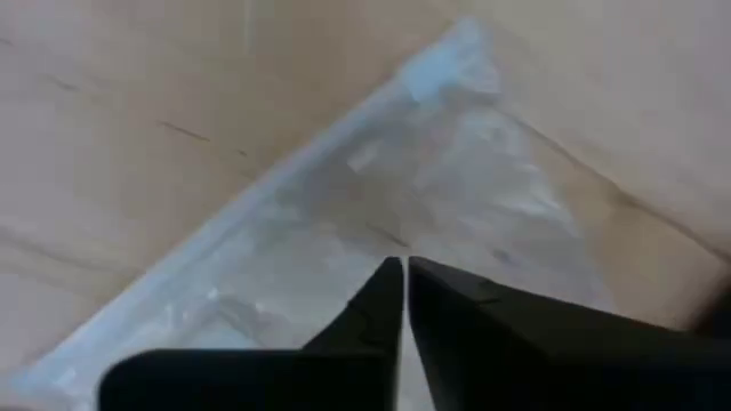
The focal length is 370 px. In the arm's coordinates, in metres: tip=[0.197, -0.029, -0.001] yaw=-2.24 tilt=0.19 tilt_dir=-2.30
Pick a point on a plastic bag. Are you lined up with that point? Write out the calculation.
Plastic bag: pixel (415, 182)
Going straight down, the gripper lands at: (394, 256)
Offset right in the image ≈ 0.005 m
Offset up in the image ≈ 0.024 m
Image right, in the arm's axes = (cos(yaw), sin(yaw)) = (cos(-2.24), sin(-2.24)) = (-0.620, -0.784)
Image up, in the arm's axes = (-sin(yaw), cos(yaw)) = (0.784, -0.620)
Move = offset right · image right + offset up · image up = 0.005 · (-0.620, -0.784) + 0.024 · (0.784, -0.620) = (0.016, -0.019) m
Target = tip + move = (0.197, -0.029) + (0.016, -0.019) = (0.213, -0.048) m
Distance to move = √(0.016² + (-0.019)²) = 0.025 m
Lined up (within 0.02 m)? 0.025 ≥ 0.02, so no
